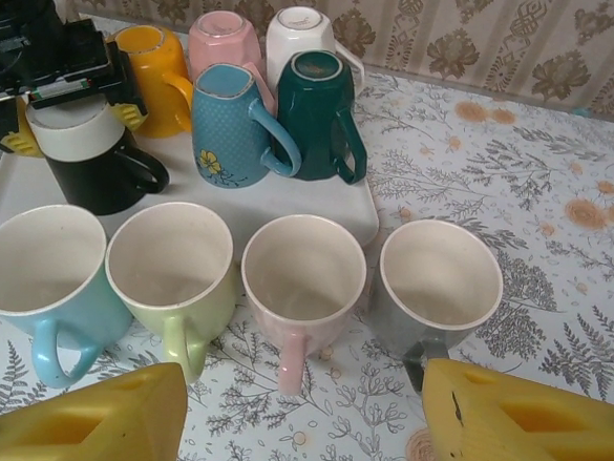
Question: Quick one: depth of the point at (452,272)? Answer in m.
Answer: The camera is 0.310 m from the point at (452,272).

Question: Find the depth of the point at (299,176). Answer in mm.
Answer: I'd estimate 433 mm.

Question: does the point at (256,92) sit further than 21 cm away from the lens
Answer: Yes

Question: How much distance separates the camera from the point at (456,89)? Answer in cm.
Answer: 54.7 cm from the camera.

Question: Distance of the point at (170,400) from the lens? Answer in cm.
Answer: The camera is 8.4 cm from the point at (170,400).

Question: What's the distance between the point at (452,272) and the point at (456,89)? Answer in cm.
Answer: ~33.6 cm

